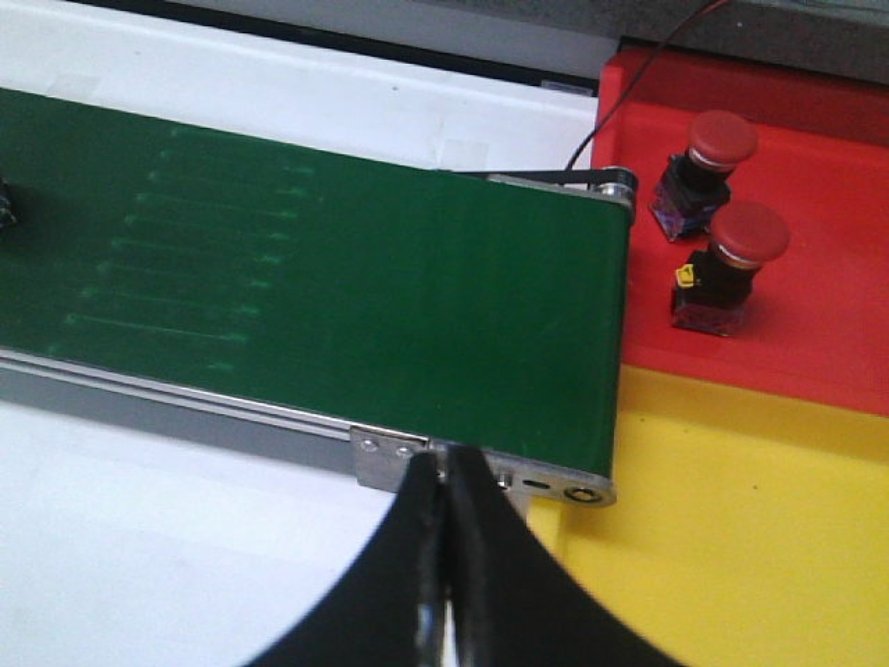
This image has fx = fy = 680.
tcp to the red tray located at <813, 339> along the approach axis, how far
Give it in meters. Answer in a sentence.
The remaining forward travel before the fingers are even with the red tray located at <813, 339> is 0.274 m.
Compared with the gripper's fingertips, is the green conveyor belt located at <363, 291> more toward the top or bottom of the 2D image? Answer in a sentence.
The green conveyor belt located at <363, 291> is closer to the top edge than the gripper's fingertips.
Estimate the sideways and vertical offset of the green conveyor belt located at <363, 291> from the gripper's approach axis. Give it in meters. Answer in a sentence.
To center the green conveyor belt located at <363, 291> on the tool axis, the gripper moves 0.041 m to the left and 0.031 m down.
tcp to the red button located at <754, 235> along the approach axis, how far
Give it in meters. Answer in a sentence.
The remaining forward travel before the fingers are even with the red button located at <754, 235> is 0.236 m.
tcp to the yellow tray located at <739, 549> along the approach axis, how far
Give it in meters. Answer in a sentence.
The remaining forward travel before the fingers are even with the yellow tray located at <739, 549> is 0.177 m.
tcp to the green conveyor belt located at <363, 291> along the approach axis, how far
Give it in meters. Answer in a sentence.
The remaining forward travel before the fingers are even with the green conveyor belt located at <363, 291> is 0.210 m.
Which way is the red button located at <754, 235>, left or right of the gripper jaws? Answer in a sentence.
Horizontally, the red button located at <754, 235> is offset from the gripper to the right.
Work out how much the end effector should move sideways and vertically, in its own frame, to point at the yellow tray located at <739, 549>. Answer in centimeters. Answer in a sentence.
Aligning the claw with the yellow tray located at <739, 549> in the gripper's own frame takes 14.1 cm to the right and 15.2 cm down.
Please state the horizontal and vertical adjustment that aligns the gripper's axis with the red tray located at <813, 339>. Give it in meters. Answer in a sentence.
To line the gripper up with the red tray located at <813, 339> in its own frame, it should move 0.211 m to the right and 0.082 m down.
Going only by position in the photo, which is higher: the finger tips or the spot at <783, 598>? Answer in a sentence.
The finger tips are higher in the photo.
